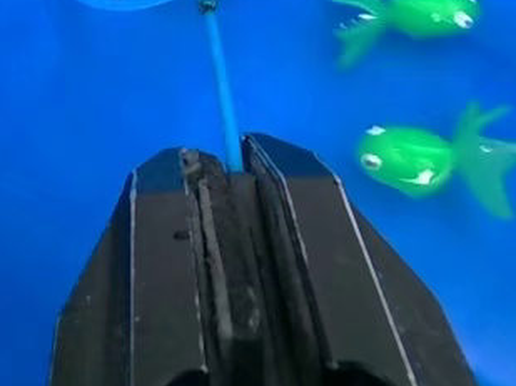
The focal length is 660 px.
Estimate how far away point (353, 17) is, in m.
0.194
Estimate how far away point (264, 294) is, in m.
0.065
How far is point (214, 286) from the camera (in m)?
0.065
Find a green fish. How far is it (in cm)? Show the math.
Pixel: (408, 159)
Edges: (366, 134), (514, 165)
Apparent size = sqrt((514 - 366)^2 + (165 - 134)^2) = 151 px
Physical size ≈ 4.0 cm
Depth = focal length * physical size / apparent size = 660 * 4.0 / 151 = 17.5 cm
